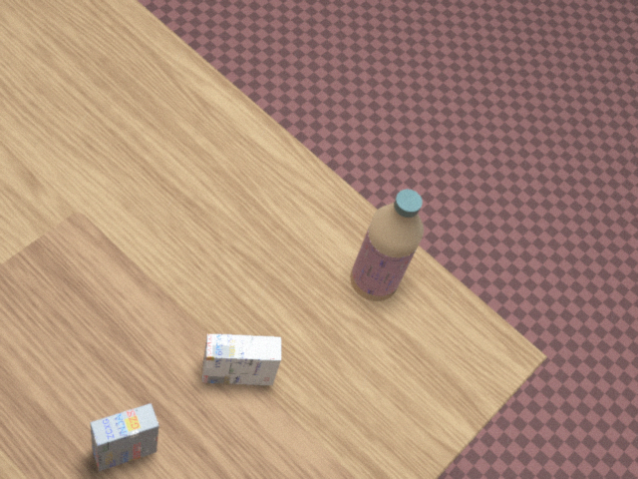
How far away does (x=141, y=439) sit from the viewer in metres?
1.08

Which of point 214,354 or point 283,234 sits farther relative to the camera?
point 283,234

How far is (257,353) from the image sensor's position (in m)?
1.14

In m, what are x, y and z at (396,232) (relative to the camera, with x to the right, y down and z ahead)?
(0.088, -0.009, 1.159)

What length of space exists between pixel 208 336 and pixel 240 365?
50 millimetres

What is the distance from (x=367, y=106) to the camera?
230.3 cm

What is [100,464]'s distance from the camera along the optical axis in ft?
3.59

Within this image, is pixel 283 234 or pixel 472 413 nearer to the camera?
pixel 472 413

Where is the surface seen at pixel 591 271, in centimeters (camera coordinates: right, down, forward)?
(58.5, 6.9, 217.1)

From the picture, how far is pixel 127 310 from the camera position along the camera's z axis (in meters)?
1.22

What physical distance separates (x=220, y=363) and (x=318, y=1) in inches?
58.70

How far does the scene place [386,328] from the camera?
126.4 centimetres

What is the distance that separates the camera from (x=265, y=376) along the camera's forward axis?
1175 mm

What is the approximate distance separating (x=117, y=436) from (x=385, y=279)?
0.38 metres

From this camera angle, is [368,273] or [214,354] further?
[368,273]

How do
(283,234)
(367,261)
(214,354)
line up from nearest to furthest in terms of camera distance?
(214,354), (367,261), (283,234)

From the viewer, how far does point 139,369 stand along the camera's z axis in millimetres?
1181

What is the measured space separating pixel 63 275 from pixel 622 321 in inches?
51.42

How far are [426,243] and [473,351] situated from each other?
0.88 meters

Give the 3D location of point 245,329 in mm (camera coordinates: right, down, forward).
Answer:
(-89, 110, 1231)

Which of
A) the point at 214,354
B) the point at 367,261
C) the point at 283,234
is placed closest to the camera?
the point at 214,354

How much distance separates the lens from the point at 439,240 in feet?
7.04

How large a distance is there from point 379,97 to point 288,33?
0.27 metres
